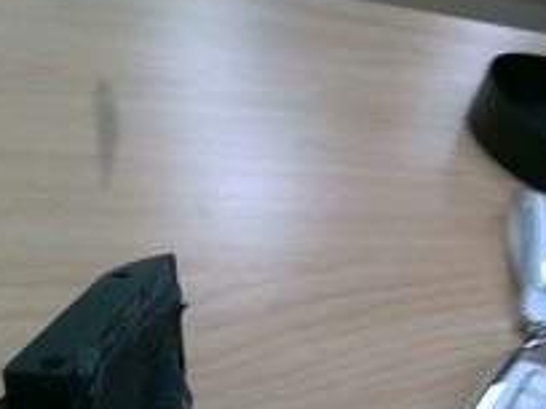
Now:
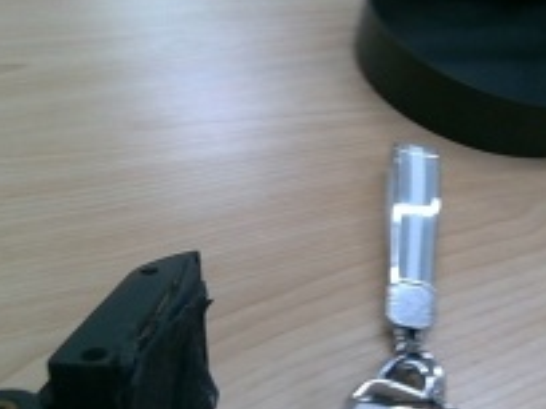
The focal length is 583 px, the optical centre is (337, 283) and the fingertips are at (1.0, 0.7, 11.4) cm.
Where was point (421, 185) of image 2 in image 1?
out of view
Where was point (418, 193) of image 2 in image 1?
[544, 224]
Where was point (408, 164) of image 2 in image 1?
[533, 202]
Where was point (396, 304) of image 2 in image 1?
[535, 303]
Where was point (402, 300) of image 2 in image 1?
[540, 300]
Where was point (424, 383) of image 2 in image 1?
out of view
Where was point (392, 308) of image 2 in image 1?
[531, 306]
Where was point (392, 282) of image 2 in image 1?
[528, 285]
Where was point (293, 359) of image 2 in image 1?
[444, 333]
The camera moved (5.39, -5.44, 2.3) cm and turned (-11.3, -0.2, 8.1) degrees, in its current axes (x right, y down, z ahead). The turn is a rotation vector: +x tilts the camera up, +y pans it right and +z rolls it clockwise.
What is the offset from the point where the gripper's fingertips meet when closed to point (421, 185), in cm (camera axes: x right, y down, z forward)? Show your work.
In image 1: out of view, so can't triangulate
Depth ≈ 22.9 cm
Right of the camera = (x − centre x) × depth / focal length = (421 − 337) × 22.9 / 583 = 3.3 cm
Down from the camera = (y − centre y) × depth / focal length = (185 − 283) × 22.9 / 583 = -3.8 cm
From the fingertips = (right, down, depth) − fingertips = (3.3, -3.8, 22.9) − (1.0, 0.7, 11.4) = (2.3, -4.5, 11.5) cm
Between the fingers? no
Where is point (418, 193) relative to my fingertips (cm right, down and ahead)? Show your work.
In image 1: (544, 224)
Lens distortion: small
Without the rotation = (544, 224) rotated by (11.3, 0.2, -8.1) degrees = (537, 73)
Disparity in y = 73 − 193 = -120 px
Pixels from centre = 73 − 283 = -210 px
Depth = (focal length × move down − pixels from centre × move ahead) / disparity = (583 × (-5.44) − (-210) × 2.3) / (-120) = (-3171.52 − (-483)) / (-120) = -2688.52 / (-120) = 22.4 cm
Right of the camera = (x − centre x) × depth / focal length = (418 − 337) × 22.4 / 583 = 3.1 cm
Down from the camera = (y − centre y) × depth / focal length = (193 − 283) × 22.4 / 583 = -3.5 cm
From the fingertips = (right, down, depth) − fingertips = (3.1, -3.5, 22.4) − (1.0, 0.7, 11.4) = (2.1, -4.2, 11.0) cm
Between the fingers? no
